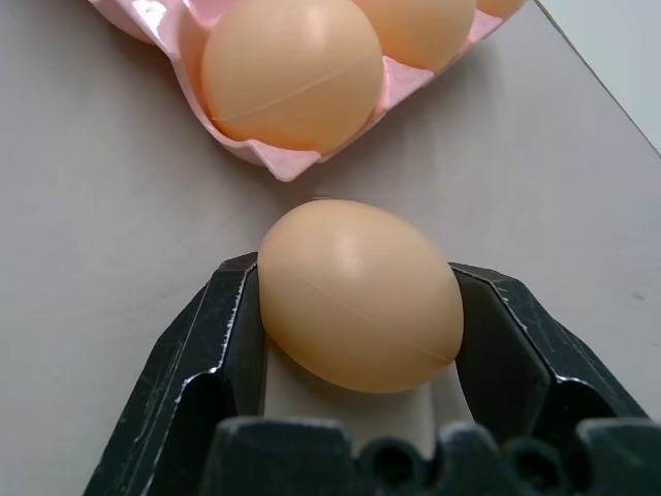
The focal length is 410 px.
Looking at this photo, what's the depth of pixel (48,446) in inches? Answer in JSON.

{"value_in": 2.9}

Depth reading at the egg at (357,295) in inches? Answer in JSON.

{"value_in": 2.9}

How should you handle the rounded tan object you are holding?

Gently, with a light, steady grip.

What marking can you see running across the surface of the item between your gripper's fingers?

A faint, thin seam line runs across its smooth surface.

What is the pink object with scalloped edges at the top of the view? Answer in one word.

Carton

In this picture, how far from the camera is pixel (46,411) in inches? Answer in JSON.

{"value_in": 3.0}

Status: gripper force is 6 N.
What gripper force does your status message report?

The reported gripper force is 6 N.

What depth does the camera see pixel (294,112) at in inches? Answer in JSON.

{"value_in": 3.2}

